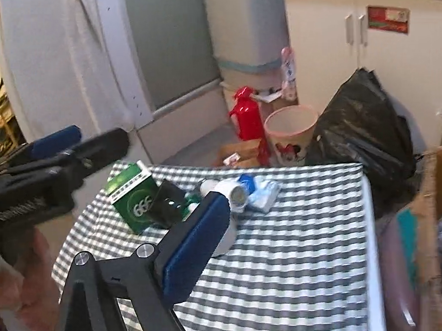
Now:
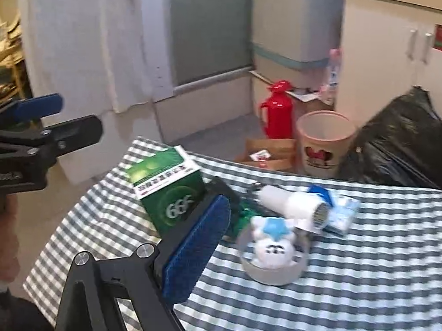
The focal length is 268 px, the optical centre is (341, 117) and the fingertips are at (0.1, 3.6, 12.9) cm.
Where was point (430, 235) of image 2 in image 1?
[342, 206]
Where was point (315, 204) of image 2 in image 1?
[231, 188]
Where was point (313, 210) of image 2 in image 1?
[230, 193]
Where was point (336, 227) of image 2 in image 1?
[257, 206]
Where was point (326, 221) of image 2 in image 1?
[246, 201]
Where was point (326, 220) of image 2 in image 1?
[247, 201]
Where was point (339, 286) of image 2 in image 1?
[258, 254]
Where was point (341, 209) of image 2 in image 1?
[261, 190]
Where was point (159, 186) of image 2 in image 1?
[125, 192]
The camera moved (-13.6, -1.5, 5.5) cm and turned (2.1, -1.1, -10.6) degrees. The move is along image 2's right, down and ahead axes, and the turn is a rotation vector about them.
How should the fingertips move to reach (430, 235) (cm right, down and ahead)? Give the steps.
Match in image 1: (342, 206)
Lens distortion: too large to triangulate
Depth ≈ 31.8 cm
Right of the camera ≈ 12.0 cm
Down from the camera ≈ 15.8 cm
Offset = (right, down, depth) - fingertips = (12.0, 15.8, 31.8) - (0.1, 3.6, 12.9) = (11.9, 12.2, 18.9) cm
Would the fingertips close on that exact spot? no
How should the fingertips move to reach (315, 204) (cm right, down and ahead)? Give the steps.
Match in image 1: (231, 188)
Lens distortion: too large to triangulate
Depth ≈ 29.2 cm
Right of the camera ≈ -2.9 cm
Down from the camera ≈ 9.9 cm
Offset = (right, down, depth) - fingertips = (-2.9, 9.9, 29.2) - (0.1, 3.6, 12.9) = (-3.0, 6.3, 16.3) cm
Would the fingertips close on that exact spot? no
